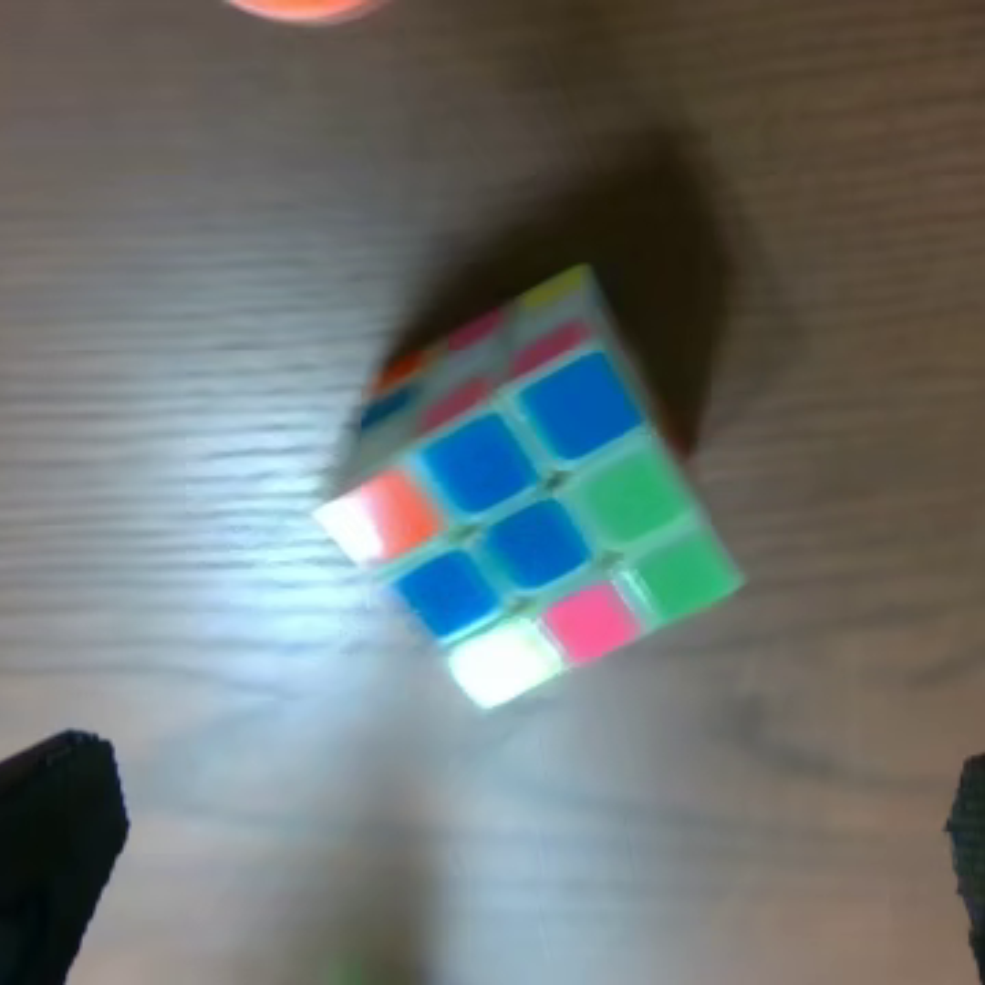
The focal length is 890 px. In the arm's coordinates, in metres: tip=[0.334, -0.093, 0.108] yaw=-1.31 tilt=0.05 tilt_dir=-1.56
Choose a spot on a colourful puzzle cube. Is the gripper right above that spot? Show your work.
Colourful puzzle cube: pixel (515, 507)
Going straight down, the gripper lands at: (511, 527)
Error right in the picture ~ 0.001 m
Error up in the picture ~ 0.004 m
Picture right, in the arm's axes = (cos(yaw), sin(yaw)) = (cos(-1.31), sin(-1.31)) = (0.258, -0.966)
Picture up, in the arm's axes = (-sin(yaw), cos(yaw)) = (0.966, 0.258)
Move = error right * picture right + error up * picture up = 0.001 * (0.258, -0.966) + 0.004 * (0.966, 0.258) = (0.004, 0.000) m
New position = tip + move = (0.334, -0.093) + (0.004, 0.000) = (0.338, -0.093) m
Distance to move = sqrt(0.004**2 + 0.000**2) = 0.004 m
Lined up (within 0.02 m)? 0.004 < 0.02, so yes
